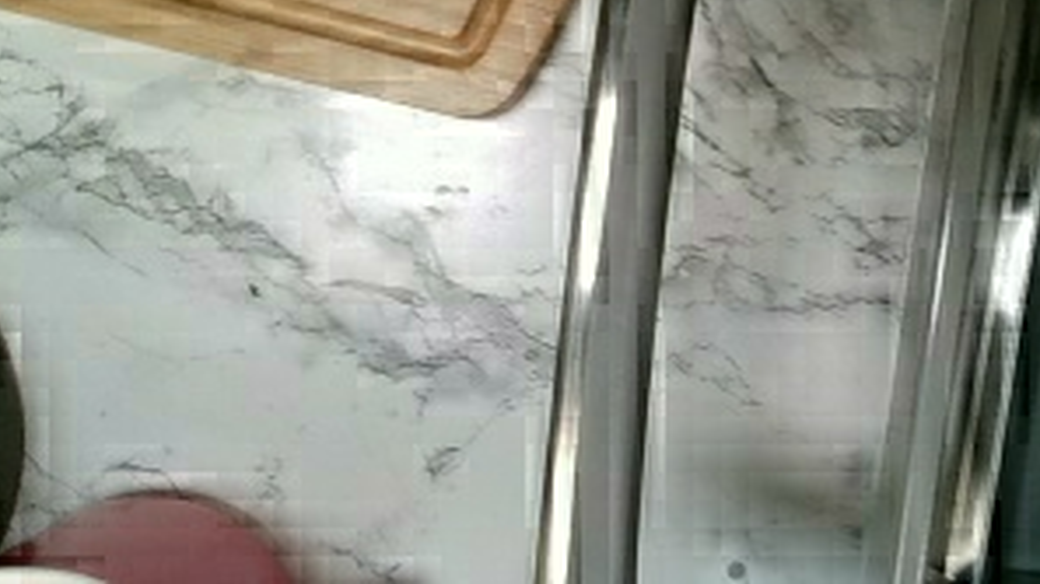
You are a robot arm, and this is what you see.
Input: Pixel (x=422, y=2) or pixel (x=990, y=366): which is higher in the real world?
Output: pixel (x=990, y=366)
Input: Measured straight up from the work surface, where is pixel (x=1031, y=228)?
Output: 5.1 centimetres
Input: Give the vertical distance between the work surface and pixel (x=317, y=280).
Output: 0.0 centimetres
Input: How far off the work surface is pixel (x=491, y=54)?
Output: 2.0 centimetres
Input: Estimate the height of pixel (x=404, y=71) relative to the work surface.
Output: 2.0 centimetres
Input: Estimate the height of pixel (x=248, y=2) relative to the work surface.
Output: 1.9 centimetres
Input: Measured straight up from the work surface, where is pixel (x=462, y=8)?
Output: 2.0 centimetres
